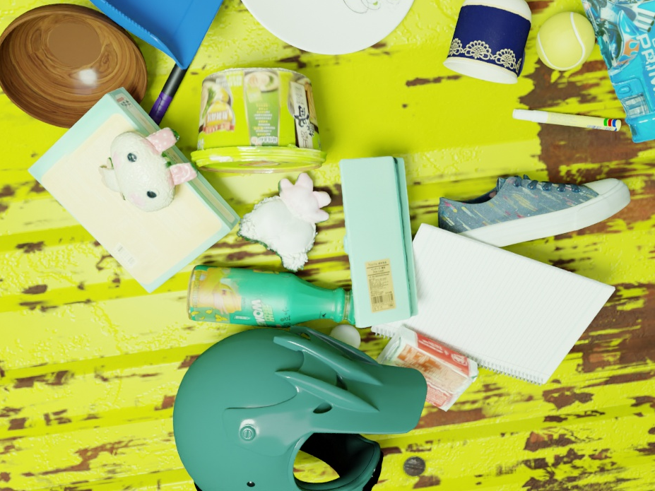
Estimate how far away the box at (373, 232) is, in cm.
73.7
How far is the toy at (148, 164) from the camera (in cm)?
67.3
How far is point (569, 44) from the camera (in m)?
0.715
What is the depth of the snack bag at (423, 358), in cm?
81.9
